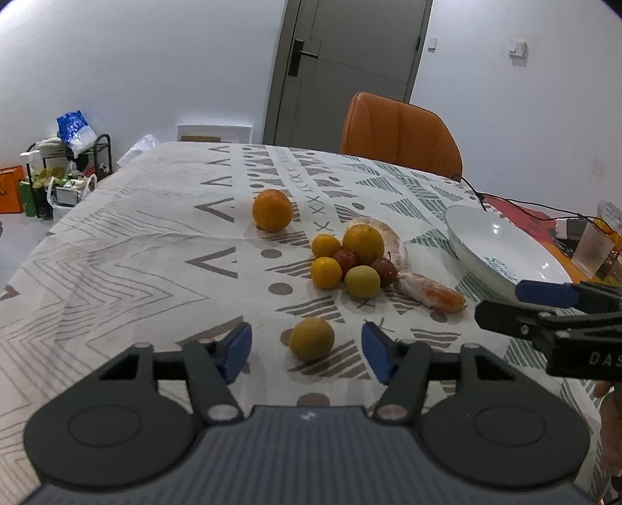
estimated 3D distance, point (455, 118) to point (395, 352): 61.1 inches
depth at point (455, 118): 48.6 inches
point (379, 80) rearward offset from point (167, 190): 47.3 inches
